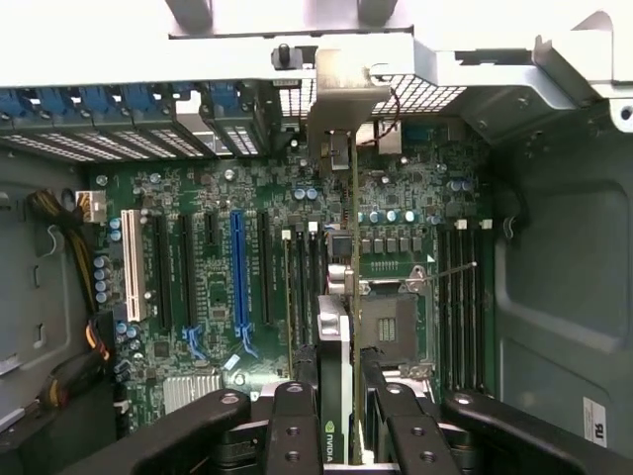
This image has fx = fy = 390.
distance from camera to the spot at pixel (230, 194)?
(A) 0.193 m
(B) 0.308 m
(B)
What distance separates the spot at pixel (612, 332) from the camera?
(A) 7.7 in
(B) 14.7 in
(A)
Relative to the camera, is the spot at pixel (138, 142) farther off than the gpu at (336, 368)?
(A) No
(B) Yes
(B)
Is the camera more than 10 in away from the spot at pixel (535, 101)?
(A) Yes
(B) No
(B)
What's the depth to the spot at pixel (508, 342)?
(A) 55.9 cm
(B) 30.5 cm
(B)
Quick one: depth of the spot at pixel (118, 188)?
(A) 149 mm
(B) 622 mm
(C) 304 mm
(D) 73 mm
(C)
